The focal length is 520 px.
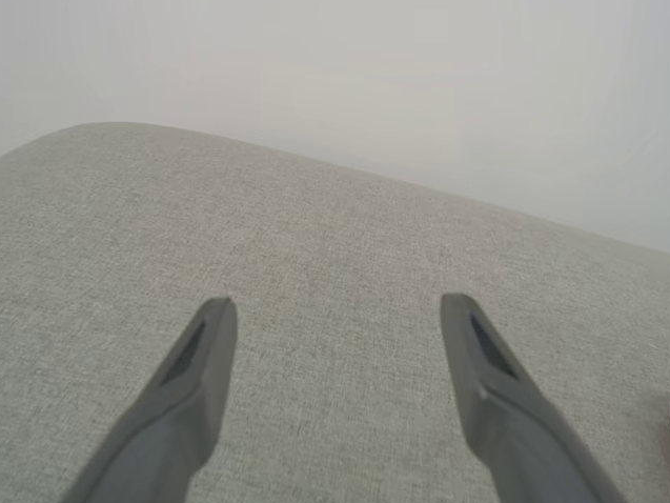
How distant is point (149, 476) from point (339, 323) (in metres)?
0.196

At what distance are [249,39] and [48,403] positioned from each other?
0.501 metres

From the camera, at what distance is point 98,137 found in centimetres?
42.4

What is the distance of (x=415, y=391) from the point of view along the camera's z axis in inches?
9.29

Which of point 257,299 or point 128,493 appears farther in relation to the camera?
point 257,299

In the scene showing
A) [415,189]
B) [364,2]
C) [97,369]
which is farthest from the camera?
[364,2]

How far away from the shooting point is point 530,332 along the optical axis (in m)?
0.281

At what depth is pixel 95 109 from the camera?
68.5cm

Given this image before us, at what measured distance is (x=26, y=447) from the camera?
0.629 ft

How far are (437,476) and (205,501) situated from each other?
87mm

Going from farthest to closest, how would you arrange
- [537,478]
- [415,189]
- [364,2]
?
[364,2] → [415,189] → [537,478]

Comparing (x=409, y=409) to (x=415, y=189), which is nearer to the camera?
(x=409, y=409)

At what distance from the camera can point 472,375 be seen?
8.0 cm

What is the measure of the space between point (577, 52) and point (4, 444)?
0.600m

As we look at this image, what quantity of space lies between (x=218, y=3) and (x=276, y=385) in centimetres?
50.7

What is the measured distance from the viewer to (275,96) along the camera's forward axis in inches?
24.88

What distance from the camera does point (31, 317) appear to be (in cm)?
24.2

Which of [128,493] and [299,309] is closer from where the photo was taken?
[128,493]

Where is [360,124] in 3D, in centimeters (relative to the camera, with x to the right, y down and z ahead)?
(3.1, -15.9, 63.4)

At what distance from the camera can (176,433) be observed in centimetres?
7.6

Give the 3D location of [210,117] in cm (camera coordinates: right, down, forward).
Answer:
(-16.1, -17.5, 66.2)

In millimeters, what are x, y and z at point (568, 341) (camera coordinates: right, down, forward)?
(127, 48, 280)

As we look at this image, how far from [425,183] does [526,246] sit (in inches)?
12.46
